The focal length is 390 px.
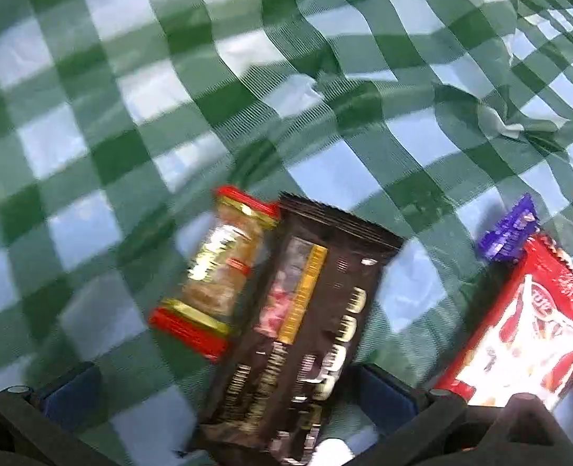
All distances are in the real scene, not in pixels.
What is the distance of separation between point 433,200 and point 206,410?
13.4 centimetres

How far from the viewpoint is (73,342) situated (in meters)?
0.138

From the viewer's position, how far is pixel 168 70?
0.193 metres

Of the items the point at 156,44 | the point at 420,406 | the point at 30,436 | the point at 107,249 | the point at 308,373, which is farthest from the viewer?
the point at 156,44

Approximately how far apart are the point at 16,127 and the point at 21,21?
0.059 meters

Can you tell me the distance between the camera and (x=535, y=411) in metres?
0.077

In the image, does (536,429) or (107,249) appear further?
(107,249)

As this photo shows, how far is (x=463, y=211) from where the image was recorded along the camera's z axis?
0.175 metres

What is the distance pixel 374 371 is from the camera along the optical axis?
0.126 meters

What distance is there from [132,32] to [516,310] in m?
0.231

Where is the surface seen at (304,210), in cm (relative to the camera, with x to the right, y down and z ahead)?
(0.7, -0.9, 15.8)

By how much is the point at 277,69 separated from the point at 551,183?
16.7 centimetres

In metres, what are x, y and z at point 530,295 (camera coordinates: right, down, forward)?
(0.108, 0.024, 0.146)

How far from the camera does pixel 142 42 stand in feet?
0.606

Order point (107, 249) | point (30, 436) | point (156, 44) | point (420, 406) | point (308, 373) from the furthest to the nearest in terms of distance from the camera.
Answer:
1. point (156, 44)
2. point (107, 249)
3. point (308, 373)
4. point (420, 406)
5. point (30, 436)

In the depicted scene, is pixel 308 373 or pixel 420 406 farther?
pixel 308 373

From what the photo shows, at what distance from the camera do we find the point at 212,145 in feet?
0.585

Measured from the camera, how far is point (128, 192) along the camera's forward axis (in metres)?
0.169

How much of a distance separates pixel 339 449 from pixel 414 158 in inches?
5.35

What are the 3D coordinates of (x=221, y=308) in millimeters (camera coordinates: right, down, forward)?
(-24, 28, 143)

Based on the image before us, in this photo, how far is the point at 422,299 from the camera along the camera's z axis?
0.525 feet

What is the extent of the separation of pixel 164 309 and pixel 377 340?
86mm

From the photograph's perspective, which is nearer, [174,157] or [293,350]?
[293,350]
